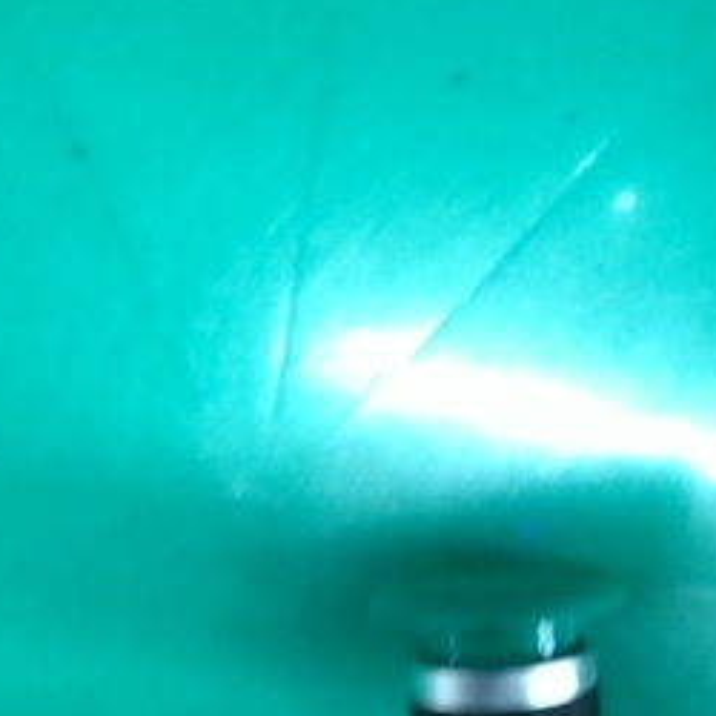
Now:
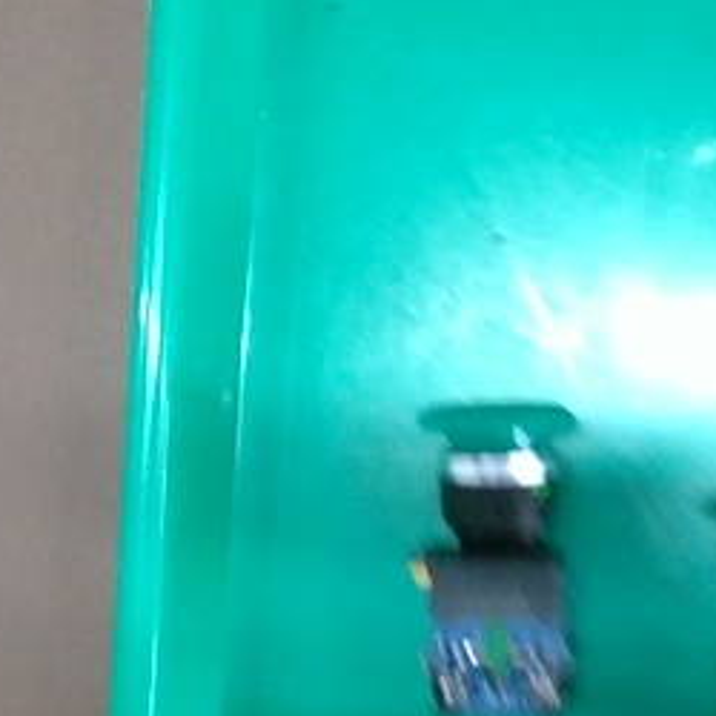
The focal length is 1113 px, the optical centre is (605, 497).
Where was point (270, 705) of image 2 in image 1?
out of view
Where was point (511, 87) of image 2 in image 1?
out of view
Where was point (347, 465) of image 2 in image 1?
out of view
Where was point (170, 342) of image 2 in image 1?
out of view
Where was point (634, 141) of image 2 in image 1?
[301, 20]
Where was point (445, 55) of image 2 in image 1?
out of view
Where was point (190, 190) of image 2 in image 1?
out of view
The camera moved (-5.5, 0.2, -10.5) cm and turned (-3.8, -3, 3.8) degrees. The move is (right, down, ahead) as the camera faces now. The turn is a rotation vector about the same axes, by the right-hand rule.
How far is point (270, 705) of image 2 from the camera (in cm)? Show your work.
Match in image 1: out of view, so can't triangulate
Depth by eye: about 30.4 cm
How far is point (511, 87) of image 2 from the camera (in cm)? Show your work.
Match in image 1: out of view, so can't triangulate
Depth by eye: about 29.1 cm
